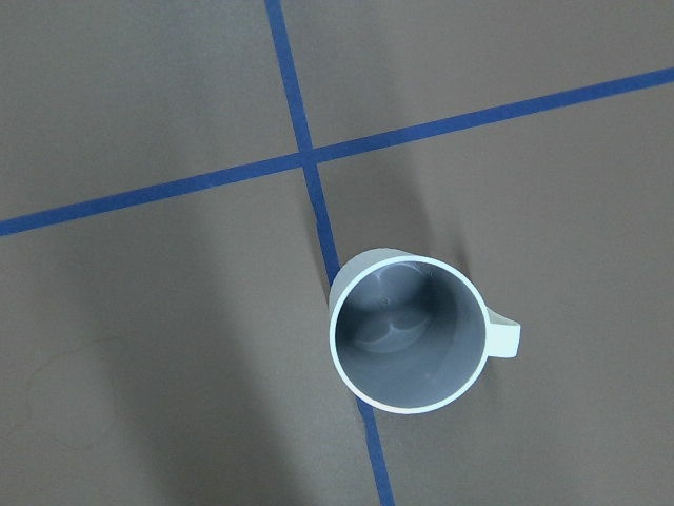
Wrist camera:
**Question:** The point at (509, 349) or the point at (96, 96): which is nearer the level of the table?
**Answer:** The point at (96, 96) is lower.

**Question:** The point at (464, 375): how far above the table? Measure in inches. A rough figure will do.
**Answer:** Its height is 4 inches.

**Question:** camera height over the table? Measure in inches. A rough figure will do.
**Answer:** It's 13 inches up.

